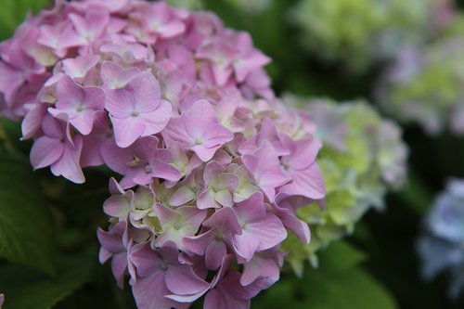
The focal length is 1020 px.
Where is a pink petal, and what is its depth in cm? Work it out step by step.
Position in the image: (127, 130)
Opposite edges: (114, 136), (143, 122)
Apparent size = √((143 − 114)² + (136 − 122)²) = 32 px
Physical size ≈ 1.5 cm
Depth = focal length × physical size ÷ apparent size = 1020 × 1.5 ÷ 32 = 47.8 cm
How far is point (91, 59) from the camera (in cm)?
49.3
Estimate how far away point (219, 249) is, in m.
0.461
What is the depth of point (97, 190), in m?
0.539
